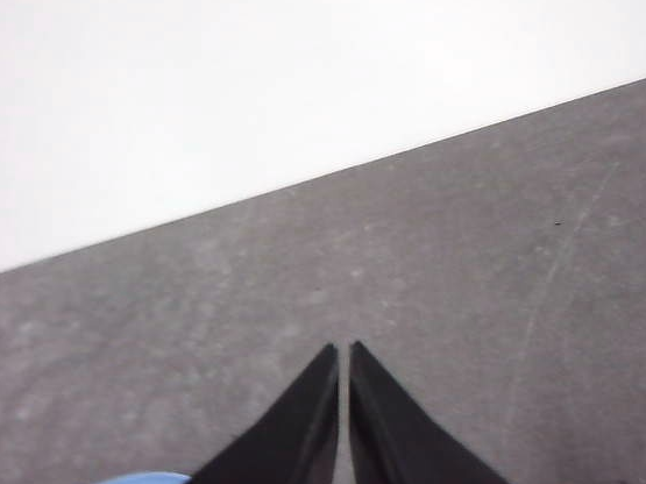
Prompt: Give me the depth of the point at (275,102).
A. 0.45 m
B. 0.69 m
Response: B. 0.69 m

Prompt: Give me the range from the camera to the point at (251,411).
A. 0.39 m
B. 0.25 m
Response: A. 0.39 m

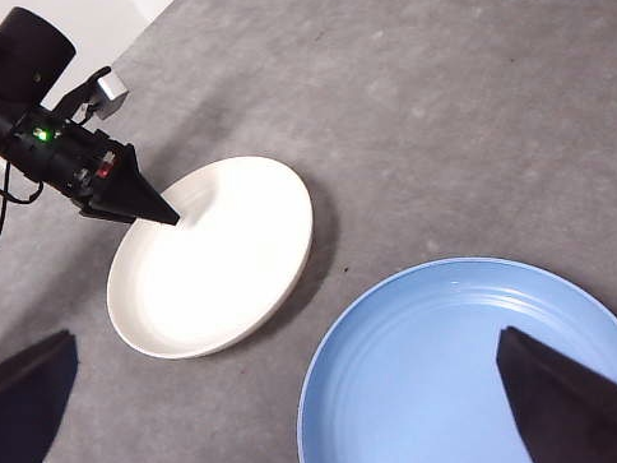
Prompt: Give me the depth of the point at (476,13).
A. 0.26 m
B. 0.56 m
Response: B. 0.56 m

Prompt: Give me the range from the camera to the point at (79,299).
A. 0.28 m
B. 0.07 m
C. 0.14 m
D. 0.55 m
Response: D. 0.55 m

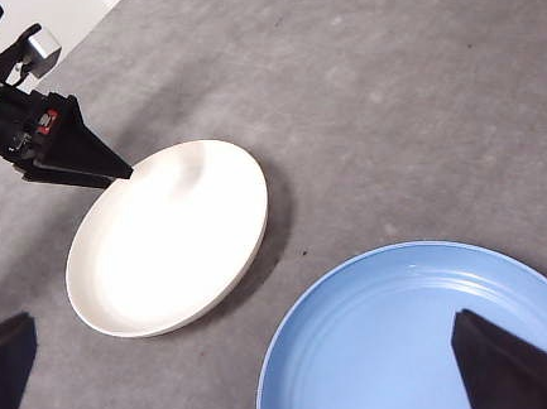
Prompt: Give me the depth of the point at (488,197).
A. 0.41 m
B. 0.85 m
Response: A. 0.41 m

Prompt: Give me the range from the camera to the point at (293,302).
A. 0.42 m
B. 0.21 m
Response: A. 0.42 m

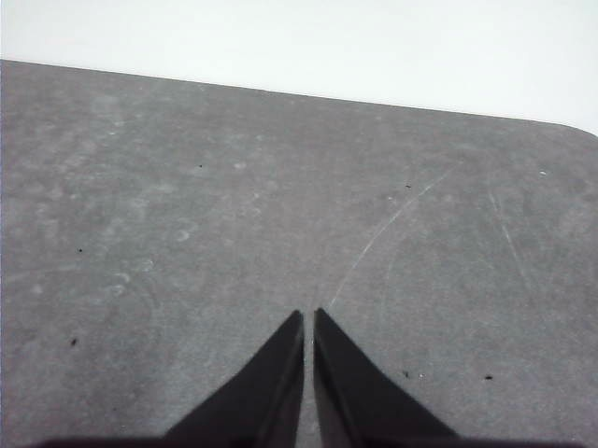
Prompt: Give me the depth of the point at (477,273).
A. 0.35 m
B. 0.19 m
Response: A. 0.35 m

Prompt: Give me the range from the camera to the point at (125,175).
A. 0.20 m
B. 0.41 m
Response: B. 0.41 m

